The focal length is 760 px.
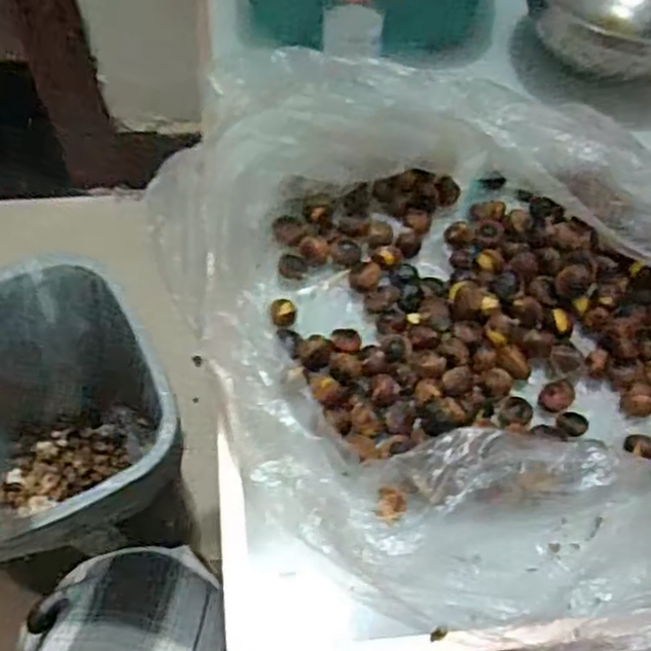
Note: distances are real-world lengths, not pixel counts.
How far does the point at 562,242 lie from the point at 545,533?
0.661 feet

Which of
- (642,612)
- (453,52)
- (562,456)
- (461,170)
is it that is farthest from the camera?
(453,52)

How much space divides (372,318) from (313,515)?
0.15 metres

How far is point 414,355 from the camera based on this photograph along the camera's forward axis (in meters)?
0.47

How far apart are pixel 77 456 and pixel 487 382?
571 mm

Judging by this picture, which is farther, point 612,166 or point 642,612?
point 612,166

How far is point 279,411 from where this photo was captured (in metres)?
0.42

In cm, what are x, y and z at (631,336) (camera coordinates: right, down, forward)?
(19.2, 0.8, 47.2)

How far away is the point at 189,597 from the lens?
38.6cm

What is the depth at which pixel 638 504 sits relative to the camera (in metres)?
0.42

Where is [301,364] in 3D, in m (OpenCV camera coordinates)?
(-0.014, 0.024, 0.462)

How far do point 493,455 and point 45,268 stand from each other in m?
0.48

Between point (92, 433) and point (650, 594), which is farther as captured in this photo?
point (92, 433)

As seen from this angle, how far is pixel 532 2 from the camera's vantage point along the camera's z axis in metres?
0.61

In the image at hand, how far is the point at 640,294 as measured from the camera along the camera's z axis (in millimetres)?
500

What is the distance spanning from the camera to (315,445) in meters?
0.42

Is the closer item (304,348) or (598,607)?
(598,607)

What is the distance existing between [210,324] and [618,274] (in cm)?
27.3

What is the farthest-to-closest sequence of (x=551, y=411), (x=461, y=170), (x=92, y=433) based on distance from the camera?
(x=92, y=433), (x=461, y=170), (x=551, y=411)

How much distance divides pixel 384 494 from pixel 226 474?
0.300 ft

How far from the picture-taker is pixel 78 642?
363 mm

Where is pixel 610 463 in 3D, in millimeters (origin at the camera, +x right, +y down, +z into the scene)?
(161, 78, 418)

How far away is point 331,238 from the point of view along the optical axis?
51.9 cm
